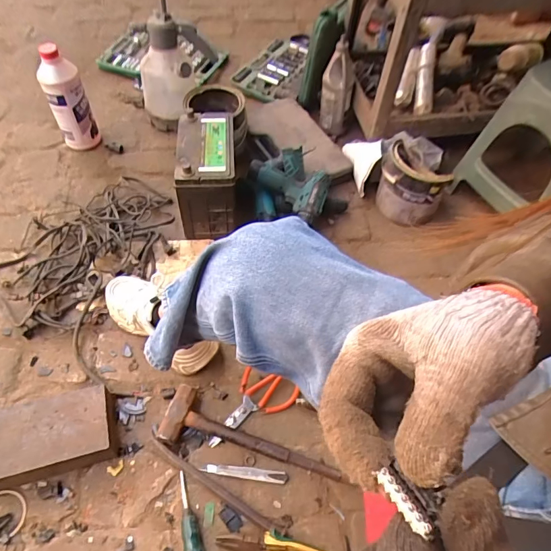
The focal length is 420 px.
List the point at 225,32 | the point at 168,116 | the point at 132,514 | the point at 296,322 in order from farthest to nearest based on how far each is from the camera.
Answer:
the point at 225,32
the point at 168,116
the point at 132,514
the point at 296,322

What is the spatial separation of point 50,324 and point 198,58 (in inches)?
31.09

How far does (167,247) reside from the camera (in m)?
0.897

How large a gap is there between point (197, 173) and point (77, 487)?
584 millimetres

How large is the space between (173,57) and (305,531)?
0.959 m

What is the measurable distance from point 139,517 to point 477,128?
1.159 m

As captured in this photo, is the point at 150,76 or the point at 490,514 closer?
the point at 490,514

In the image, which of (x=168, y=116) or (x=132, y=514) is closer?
(x=132, y=514)

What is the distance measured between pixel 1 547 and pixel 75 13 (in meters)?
1.263

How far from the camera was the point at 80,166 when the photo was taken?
99.7cm

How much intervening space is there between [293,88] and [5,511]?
3.857 ft

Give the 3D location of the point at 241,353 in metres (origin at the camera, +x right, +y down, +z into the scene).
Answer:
(-0.035, 0.082, 0.431)

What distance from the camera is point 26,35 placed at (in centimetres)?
114.3

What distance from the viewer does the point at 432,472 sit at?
16.3 cm

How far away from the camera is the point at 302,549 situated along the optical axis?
1.971 feet

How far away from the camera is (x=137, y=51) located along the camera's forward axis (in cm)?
112.3

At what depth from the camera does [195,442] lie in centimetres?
71.7

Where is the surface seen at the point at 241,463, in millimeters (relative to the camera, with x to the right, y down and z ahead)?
(-60, 325, 704)

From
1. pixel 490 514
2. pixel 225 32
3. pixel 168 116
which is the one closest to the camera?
pixel 490 514

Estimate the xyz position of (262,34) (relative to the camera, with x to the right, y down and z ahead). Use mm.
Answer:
(-42, -722, 1286)

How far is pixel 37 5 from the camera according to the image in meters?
1.195

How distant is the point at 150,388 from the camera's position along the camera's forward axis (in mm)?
752

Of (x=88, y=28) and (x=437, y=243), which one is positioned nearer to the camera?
(x=437, y=243)
